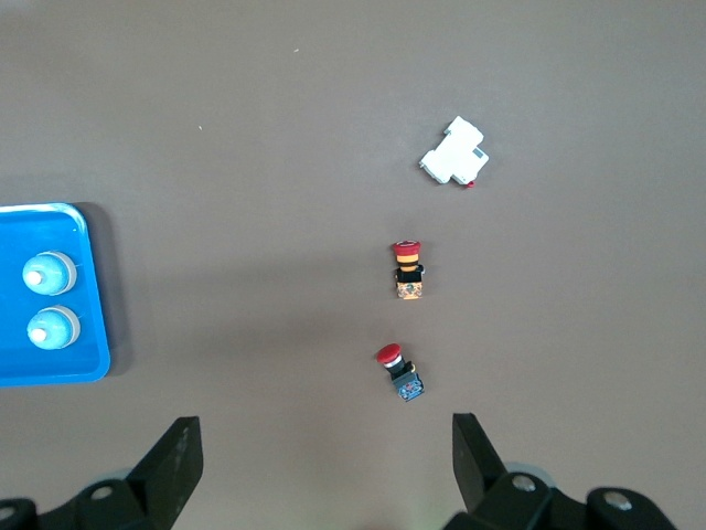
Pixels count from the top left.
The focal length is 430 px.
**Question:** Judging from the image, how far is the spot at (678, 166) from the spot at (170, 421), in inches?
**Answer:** 32.5in

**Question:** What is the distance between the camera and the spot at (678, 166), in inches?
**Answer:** 22.4in

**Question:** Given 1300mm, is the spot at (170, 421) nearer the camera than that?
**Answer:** yes

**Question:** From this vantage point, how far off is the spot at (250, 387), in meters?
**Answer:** 0.652m

